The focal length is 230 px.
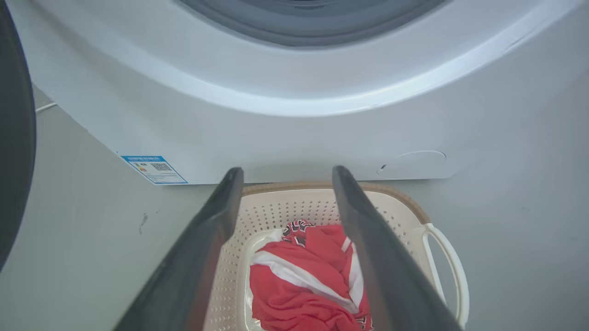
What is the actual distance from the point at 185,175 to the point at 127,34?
0.896ft

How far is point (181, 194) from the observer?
49.7cm

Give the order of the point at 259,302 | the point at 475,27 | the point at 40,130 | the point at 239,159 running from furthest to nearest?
the point at 40,130
the point at 239,159
the point at 259,302
the point at 475,27

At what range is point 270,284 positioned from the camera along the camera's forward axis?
0.315 m

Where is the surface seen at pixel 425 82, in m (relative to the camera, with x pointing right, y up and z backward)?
(0.150, 0.087, -0.253)

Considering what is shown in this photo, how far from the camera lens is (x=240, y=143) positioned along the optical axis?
0.338 metres

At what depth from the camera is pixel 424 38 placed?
221mm

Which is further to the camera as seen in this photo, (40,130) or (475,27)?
(40,130)

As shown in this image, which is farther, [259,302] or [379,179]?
[379,179]

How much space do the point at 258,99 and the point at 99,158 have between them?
529mm

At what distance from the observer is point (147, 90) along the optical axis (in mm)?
248

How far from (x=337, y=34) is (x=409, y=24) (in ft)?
0.220

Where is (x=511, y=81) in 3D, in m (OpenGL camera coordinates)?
(0.240, 0.087, -0.238)

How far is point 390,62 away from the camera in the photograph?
0.244 m

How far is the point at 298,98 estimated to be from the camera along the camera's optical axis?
284mm

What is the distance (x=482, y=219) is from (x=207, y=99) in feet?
1.819

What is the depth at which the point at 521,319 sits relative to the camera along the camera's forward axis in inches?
13.88

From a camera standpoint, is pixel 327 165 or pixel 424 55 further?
pixel 327 165

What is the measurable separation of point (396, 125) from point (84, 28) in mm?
355

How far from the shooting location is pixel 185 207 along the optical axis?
1.584 feet

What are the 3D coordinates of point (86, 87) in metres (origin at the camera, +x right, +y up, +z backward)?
(-0.229, 0.081, -0.244)

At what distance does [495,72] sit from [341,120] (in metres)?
0.170

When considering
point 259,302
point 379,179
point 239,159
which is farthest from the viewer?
point 379,179
